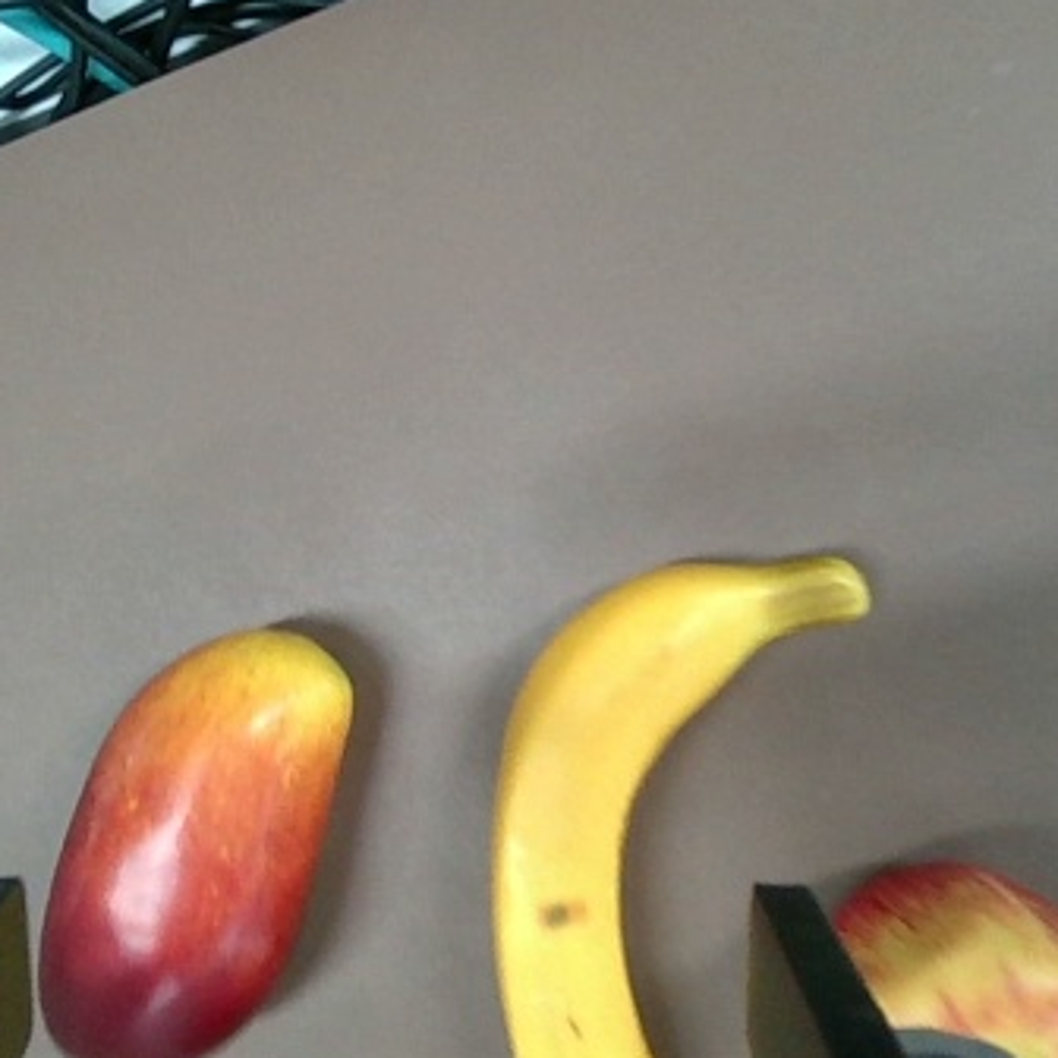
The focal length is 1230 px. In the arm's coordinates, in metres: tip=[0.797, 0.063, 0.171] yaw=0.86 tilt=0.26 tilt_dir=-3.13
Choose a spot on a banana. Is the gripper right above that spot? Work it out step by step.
Banana: at (659, 643)
Where the gripper would land: (521, 798)
Gap right in the image ≈ 0.035 m
Gap up in the image ≈ 0.036 m
Image right, in the arm's axes = (cos(yaw), sin(yaw)) = (cos(0.86), sin(0.86)) = (0.652, 0.758)
Image up, in the arm's axes = (-sin(yaw), cos(yaw)) = (-0.758, 0.652)
Move = gap right × image right + gap up × image up = 0.035 × (0.652, 0.758) + 0.036 × (-0.758, 0.652) = (-0.004, 0.050) m
Target = tip + move = (0.797, 0.063) + (-0.004, 0.050) = (0.793, 0.113) m
Distance to move = √((-0.004)² + 0.050²) = 0.050 m
Lined up (within 0.02 m)? 0.050 ≥ 0.02, so no
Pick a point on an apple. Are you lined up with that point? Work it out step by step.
Apple: at (961, 952)
Where the gripper would land: (521, 798)
Gap right in the image ≈ 0.096 m
Gap up in the image ≈ -0.028 m
Image right, in the arm's axes = (cos(yaw), sin(yaw)) = (cos(0.86), sin(0.86)) = (0.652, 0.758)
Image up, in the arm's axes = (-sin(yaw), cos(yaw)) = (-0.758, 0.652)
Move = gap right × image right + gap up × image up = 0.096 × (0.652, 0.758) + (-0.028) × (-0.758, 0.652) = (0.084, 0.055) m
Target = tip + move = (0.797, 0.063) + (0.084, 0.055) = (0.881, 0.118) m
Distance to move = √(0.084² + 0.055²) = 0.100 m
Lined up (within 0.02 m)? 0.100 ≥ 0.02, so no
